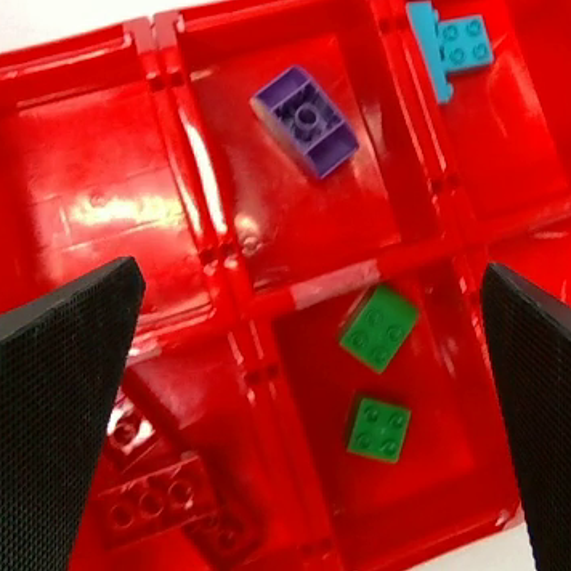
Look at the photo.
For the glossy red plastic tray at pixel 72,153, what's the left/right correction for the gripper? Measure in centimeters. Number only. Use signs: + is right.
-15.2
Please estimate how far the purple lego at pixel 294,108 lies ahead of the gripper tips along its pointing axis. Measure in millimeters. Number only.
189
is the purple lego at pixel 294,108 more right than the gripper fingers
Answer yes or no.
no
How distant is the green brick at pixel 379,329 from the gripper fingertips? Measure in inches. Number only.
9.3
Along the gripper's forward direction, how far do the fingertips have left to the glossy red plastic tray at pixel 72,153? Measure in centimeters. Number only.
17.4
